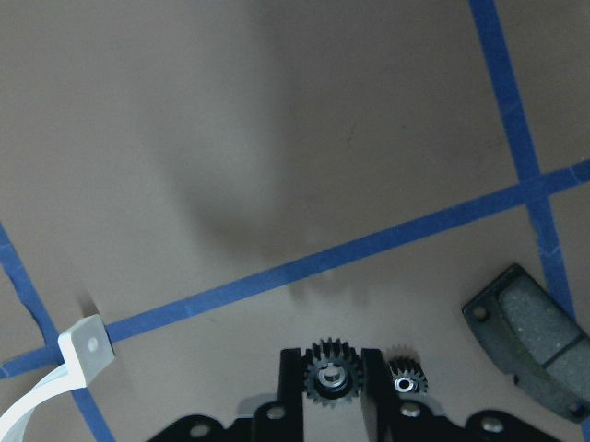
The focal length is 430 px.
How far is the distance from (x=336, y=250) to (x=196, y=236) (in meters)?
0.066

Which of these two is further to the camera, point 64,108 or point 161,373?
point 161,373

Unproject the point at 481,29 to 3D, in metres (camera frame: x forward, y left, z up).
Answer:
(0.180, -0.078, 0.082)

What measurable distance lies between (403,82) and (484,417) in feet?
0.441

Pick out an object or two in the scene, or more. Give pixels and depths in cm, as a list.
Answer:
- small black bearing gear [332,376]: 14.8 cm

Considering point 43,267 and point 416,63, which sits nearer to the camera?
point 416,63

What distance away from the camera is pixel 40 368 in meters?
0.218

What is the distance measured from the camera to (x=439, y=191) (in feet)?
0.640

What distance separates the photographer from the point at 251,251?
0.203 m

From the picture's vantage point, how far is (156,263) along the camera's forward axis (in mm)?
205

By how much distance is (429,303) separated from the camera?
0.207m

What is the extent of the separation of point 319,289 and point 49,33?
0.165m

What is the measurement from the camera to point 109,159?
0.637 ft

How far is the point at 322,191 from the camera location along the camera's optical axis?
19.6cm

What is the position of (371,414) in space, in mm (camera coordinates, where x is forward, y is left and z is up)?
(111, -19, -50)

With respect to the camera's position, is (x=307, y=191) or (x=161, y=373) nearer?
(x=307, y=191)

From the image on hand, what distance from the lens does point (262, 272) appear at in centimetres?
20.5

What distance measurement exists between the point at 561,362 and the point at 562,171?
0.296 ft
